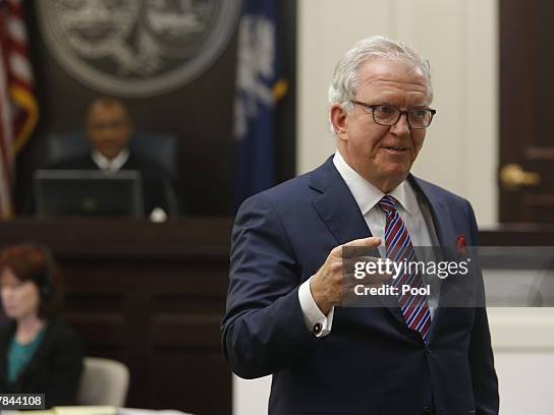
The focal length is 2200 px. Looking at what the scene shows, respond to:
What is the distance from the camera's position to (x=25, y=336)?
8.11 m

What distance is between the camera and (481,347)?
341cm

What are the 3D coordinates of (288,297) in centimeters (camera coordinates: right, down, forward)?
(2, 12, 292)

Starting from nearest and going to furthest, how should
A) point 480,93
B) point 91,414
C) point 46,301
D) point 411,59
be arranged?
point 411,59
point 91,414
point 46,301
point 480,93

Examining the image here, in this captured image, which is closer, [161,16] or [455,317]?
[455,317]

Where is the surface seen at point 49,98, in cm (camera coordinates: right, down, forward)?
(-157, -75, 1516)

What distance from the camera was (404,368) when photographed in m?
3.04

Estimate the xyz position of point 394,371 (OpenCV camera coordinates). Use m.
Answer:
(0.16, 0.23, 3.03)

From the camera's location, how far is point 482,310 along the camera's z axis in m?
3.05

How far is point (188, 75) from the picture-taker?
49.2ft

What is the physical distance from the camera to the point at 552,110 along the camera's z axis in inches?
528

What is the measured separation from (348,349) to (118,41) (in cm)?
1213

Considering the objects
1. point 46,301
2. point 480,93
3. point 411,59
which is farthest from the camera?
point 480,93

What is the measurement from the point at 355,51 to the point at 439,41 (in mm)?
10597

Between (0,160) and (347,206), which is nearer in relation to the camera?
(347,206)

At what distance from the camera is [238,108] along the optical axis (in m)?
14.3

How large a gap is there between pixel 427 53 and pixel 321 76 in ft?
2.67

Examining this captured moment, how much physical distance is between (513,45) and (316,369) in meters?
10.6

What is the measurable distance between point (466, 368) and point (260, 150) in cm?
1102

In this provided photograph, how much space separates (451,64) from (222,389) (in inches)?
177

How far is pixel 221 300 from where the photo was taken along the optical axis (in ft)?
31.9

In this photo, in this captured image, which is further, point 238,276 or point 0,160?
point 0,160

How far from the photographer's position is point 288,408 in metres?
3.06
